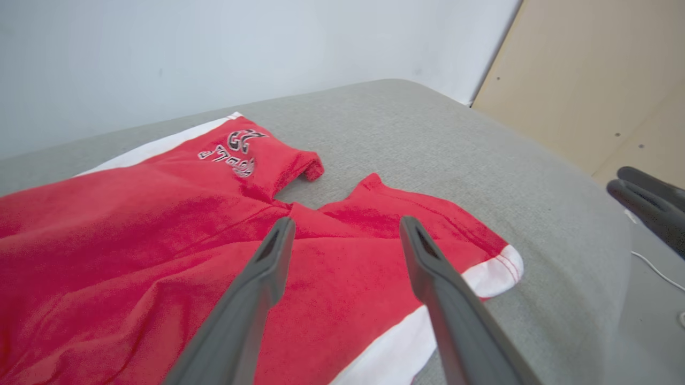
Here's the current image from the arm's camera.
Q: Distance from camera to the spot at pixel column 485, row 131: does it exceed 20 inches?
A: no
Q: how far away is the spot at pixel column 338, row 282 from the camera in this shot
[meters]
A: 0.158 meters
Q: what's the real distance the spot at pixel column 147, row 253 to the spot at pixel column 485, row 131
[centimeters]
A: 44.7 centimeters
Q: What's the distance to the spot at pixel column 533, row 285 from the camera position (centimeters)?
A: 20.9 centimeters
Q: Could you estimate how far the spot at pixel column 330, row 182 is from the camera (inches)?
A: 9.8 inches
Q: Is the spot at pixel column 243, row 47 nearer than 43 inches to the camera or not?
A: yes
